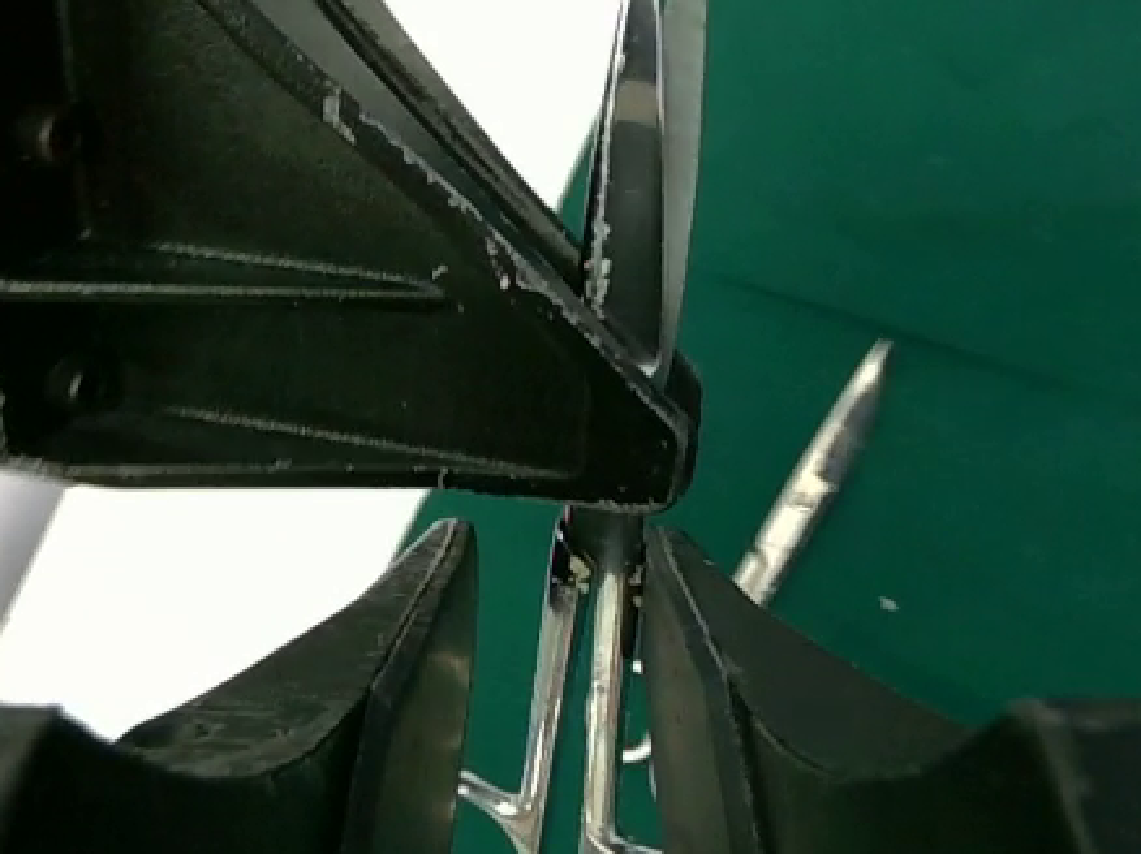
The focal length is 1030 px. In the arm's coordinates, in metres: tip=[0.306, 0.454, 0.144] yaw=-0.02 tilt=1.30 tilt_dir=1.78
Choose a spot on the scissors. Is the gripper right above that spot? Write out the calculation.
Scissors: at (642, 196)
Where the gripper would land: (537, 531)
Error right in the picture ≈ 0.037 m
Error up in the picture ≈ 0.030 m
Picture right, in the arm's axes = (cos(yaw), sin(yaw)) = (cos(-0.02), sin(-0.02)) = (1.000, -0.020)
Picture up, in the arm's axes = (-sin(yaw), cos(yaw)) = (0.020, 1.000)
Move = error right × picture right + error up × picture up = 0.037 × (1.000, -0.020) + 0.030 × (0.020, 1.000) = (0.038, 0.029) m
Target = tip + move = (0.306, 0.454) + (0.038, 0.029) = (0.344, 0.483) m
Distance to move = √(0.038² + 0.029²) = 0.048 m
Lined up (within 0.02 m)? 0.048 ≥ 0.02, so no
